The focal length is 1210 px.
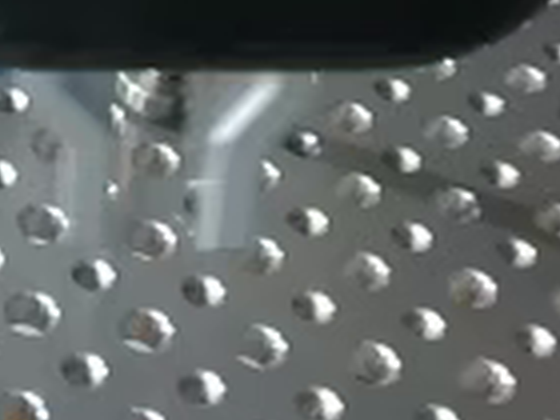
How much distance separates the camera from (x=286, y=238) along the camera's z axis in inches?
9.13

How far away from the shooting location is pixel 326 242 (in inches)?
9.23

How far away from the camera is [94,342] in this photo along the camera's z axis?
8.13 inches

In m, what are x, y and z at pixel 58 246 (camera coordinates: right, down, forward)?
(-0.040, 0.007, 0.217)

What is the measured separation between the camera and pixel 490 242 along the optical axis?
0.805 feet

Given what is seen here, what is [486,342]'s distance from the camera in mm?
230

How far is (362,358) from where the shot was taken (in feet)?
0.725

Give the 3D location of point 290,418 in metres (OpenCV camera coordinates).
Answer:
(0.001, 0.035, 0.208)

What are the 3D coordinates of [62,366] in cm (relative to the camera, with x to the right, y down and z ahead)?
(-3.6, 2.6, 20.2)

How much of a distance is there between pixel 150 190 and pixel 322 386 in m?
0.049

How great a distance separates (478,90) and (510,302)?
2.17 inches

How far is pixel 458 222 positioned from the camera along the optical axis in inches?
9.72

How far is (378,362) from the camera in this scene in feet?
0.729

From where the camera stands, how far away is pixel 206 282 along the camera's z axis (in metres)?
0.222

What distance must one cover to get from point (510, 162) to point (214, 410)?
91 millimetres
